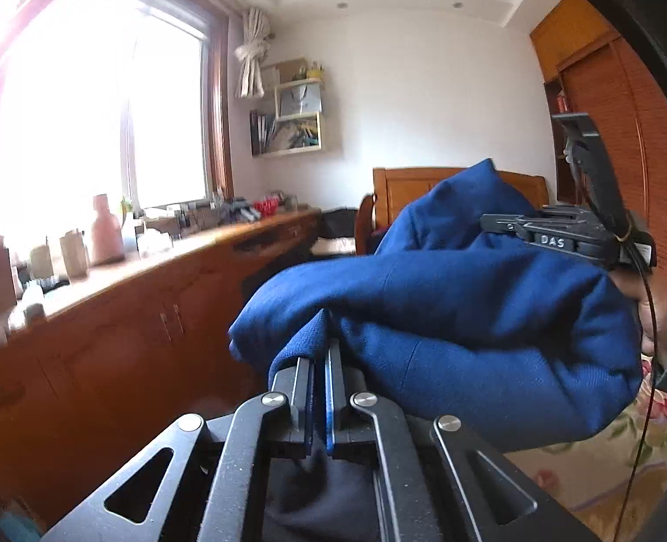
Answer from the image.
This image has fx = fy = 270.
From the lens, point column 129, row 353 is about 48.4 cm away.
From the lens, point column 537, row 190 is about 158.5 cm away.
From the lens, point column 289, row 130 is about 175.4 cm away.
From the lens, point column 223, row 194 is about 150.1 cm away.
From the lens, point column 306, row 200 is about 207.3 cm away.
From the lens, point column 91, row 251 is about 61.7 cm away.
